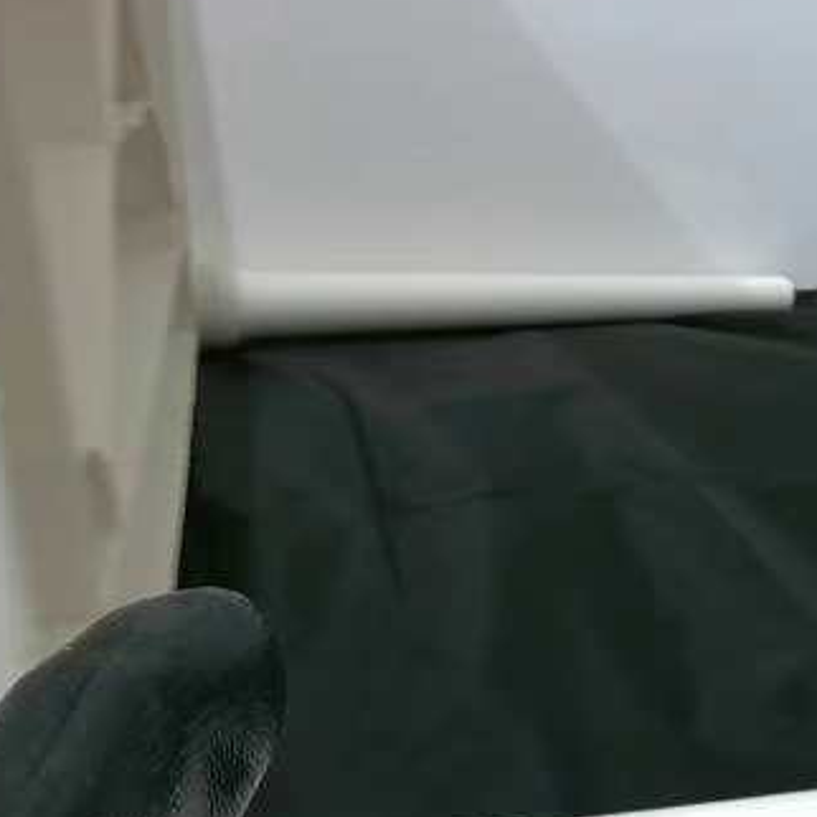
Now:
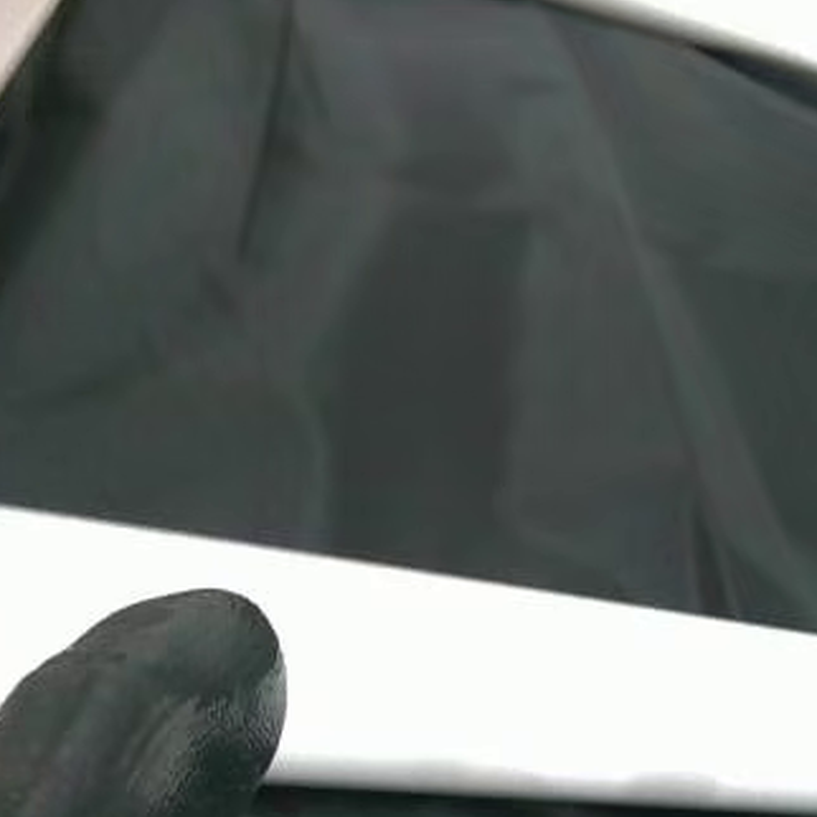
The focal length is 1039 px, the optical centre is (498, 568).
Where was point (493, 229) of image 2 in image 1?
[583, 516]
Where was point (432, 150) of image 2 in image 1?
[508, 468]
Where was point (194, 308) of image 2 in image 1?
[382, 650]
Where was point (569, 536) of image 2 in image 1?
[766, 745]
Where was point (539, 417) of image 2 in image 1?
[694, 655]
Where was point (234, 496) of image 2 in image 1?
[486, 790]
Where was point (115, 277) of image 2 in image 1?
[310, 644]
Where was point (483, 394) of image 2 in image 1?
[640, 650]
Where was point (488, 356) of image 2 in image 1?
[629, 618]
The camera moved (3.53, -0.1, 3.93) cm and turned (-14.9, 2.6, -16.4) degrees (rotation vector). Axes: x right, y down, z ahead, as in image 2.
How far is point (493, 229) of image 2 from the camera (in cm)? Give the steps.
In image 1: (583, 516)
Lens distortion: small
Corrected for the turn = (583, 516) rotated by (14.9, -2.6, 16.4) degrees = (590, 261)
Shift in x = 590 - 493 = 97 px
Pixels from centre = 590 - 498 = 92 px
Depth = (focal length * move right - pixels from centre * move ahead) / shift = (1039 * 3.53 - 92 * 3.93) / 97 = (3667.67 - 361.56) / 97 = 3306.11 / 97 = 34.1 cm
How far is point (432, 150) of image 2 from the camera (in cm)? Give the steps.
In image 1: (508, 468)
Lens distortion: small
Corrected for the turn = (508, 468) rotated by (14.9, -2.6, 16.4) degrees = (530, 186)
Shift in x = 530 - 432 = 98 px
Pixels from centre = 530 - 498 = 32 px
Depth = (focal length * move right - pixels from centre * move ahead) / shift = (1039 * 3.53 - 32 * 3.93) / 98 = (3667.67 - 125.76) / 98 = 3541.91 / 98 = 36.1 cm
